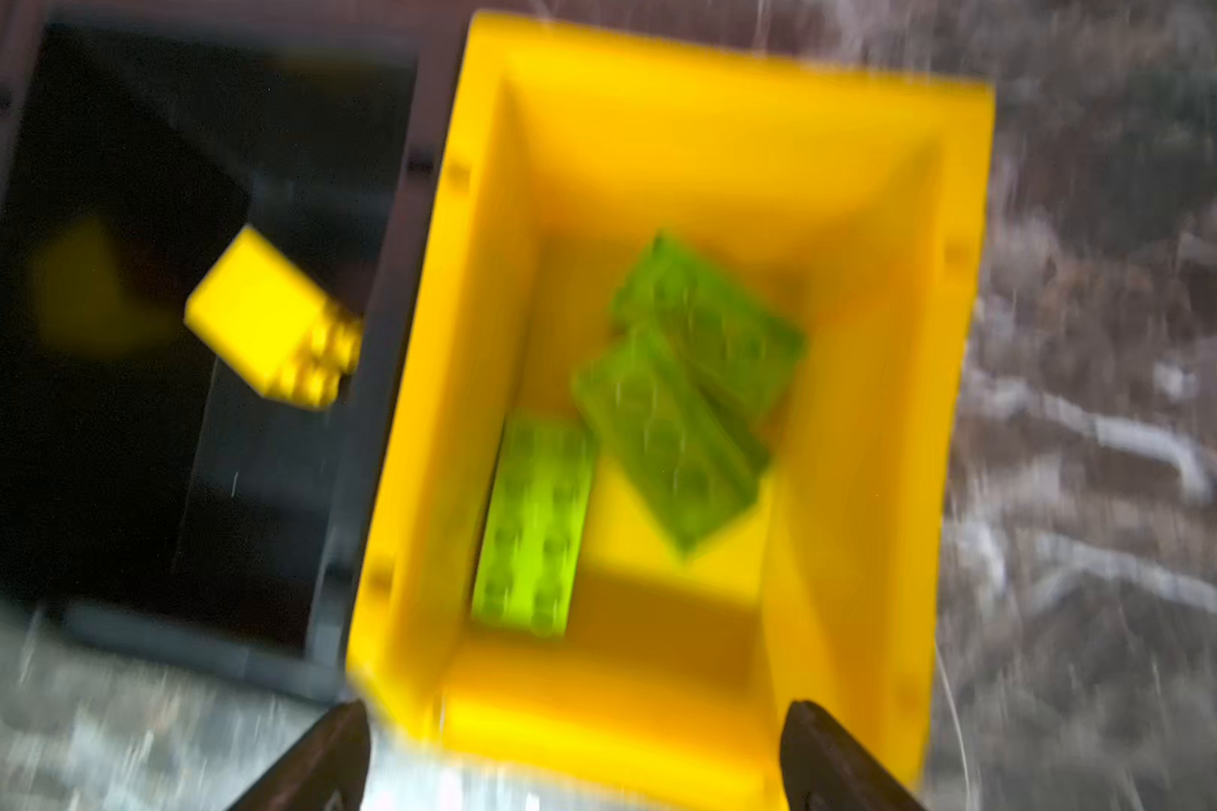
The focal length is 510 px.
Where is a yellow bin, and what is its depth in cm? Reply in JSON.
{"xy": [814, 173], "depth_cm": 13.0}
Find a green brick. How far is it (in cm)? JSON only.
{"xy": [549, 448], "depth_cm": 16.4}
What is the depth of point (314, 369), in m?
0.18
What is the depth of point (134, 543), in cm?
17.8
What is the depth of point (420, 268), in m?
0.12
